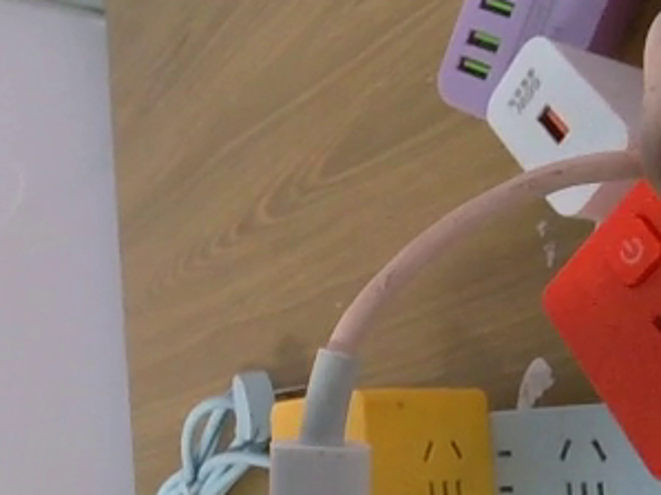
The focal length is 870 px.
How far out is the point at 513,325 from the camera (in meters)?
0.345

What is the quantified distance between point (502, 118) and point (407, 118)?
0.542 feet

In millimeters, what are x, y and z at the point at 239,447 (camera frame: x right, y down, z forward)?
(-52, 114, 484)

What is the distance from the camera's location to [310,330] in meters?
0.467

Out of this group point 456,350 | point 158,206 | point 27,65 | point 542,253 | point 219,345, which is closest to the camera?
point 542,253

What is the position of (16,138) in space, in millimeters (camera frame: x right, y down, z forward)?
(-265, -91, 740)

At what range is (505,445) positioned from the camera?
1.000 ft

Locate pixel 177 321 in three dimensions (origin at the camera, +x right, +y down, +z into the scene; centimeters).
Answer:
(-10.7, 5.3, 60.7)

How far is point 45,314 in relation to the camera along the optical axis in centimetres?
70.3

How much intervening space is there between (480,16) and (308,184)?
0.182 m

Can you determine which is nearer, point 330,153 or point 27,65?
point 330,153

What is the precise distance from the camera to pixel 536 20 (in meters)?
0.304

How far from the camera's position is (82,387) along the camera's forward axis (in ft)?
2.292

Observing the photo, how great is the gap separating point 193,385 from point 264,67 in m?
0.212

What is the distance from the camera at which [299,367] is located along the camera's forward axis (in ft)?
1.549

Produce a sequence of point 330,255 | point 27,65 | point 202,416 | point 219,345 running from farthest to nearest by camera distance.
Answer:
1. point 27,65
2. point 219,345
3. point 202,416
4. point 330,255

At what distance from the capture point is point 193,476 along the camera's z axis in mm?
522

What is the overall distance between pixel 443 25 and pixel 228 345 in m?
0.241

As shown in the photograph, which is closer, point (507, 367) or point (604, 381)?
point (604, 381)

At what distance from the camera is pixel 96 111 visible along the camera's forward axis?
792 millimetres

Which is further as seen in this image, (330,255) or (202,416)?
(202,416)

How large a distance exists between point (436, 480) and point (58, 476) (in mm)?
462

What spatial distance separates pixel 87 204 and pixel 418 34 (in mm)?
429
